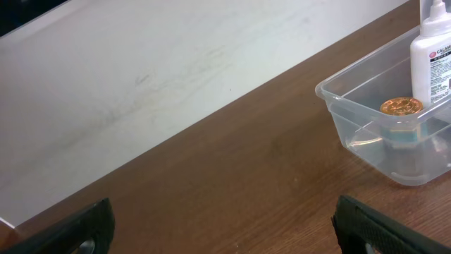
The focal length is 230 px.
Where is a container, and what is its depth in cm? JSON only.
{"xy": [402, 143], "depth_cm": 21.1}
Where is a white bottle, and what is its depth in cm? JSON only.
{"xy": [431, 45], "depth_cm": 25.9}
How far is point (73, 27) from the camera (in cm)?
49.7
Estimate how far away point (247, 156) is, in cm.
41.0
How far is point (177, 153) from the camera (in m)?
0.54
